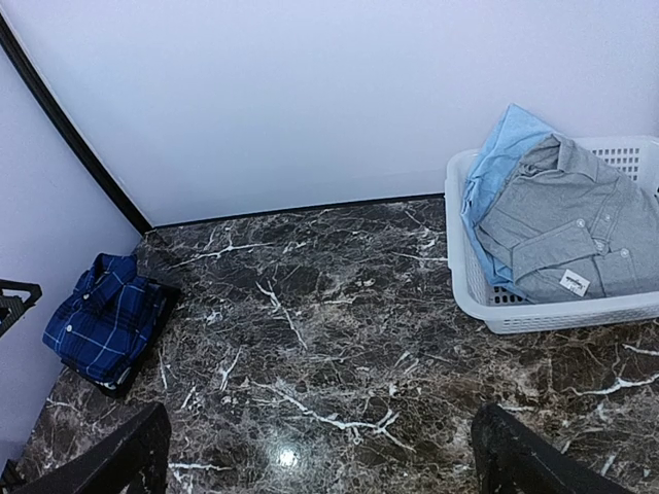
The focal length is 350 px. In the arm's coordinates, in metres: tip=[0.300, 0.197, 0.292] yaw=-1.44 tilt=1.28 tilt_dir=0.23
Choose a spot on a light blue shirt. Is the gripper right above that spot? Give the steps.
Light blue shirt: pixel (518, 131)
Spot straight below the gripper: below the image
Gap right in the image ≈ 0.218 m
Gap up in the image ≈ 0.348 m
Image right, in the arm's axes = (cos(yaw), sin(yaw)) = (cos(-1.44), sin(-1.44)) = (0.130, -0.991)
Image up, in the arm's axes = (-sin(yaw), cos(yaw)) = (0.991, 0.130)
Move = gap right × image right + gap up × image up = 0.218 × (0.130, -0.991) + 0.348 × (0.991, 0.130) = (0.373, -0.171) m
New position = tip + move = (0.300, 0.197) + (0.373, -0.171) = (0.673, 0.026) m
Distance to move = √(0.373² + (-0.171)²) = 0.410 m
Lined up (within 0.02 m)? 0.410 ≥ 0.02, so no
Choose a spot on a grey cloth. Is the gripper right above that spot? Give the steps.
Grey cloth: pixel (570, 223)
Spot straight below the gripper: below the image
Gap right in the image ≈ 0.250 m
Gap up in the image ≈ 0.252 m
Image right, in the arm's axes = (cos(yaw), sin(yaw)) = (cos(-1.44), sin(-1.44)) = (0.130, -0.991)
Image up, in the arm's axes = (-sin(yaw), cos(yaw)) = (0.991, 0.130)
Move = gap right × image right + gap up × image up = 0.250 × (0.130, -0.991) + 0.252 × (0.991, 0.130) = (0.282, -0.215) m
New position = tip + move = (0.300, 0.197) + (0.282, -0.215) = (0.582, -0.018) m
Distance to move = √(0.282² + (-0.215)²) = 0.355 m
Lined up (within 0.02 m)? 0.355 ≥ 0.02, so no
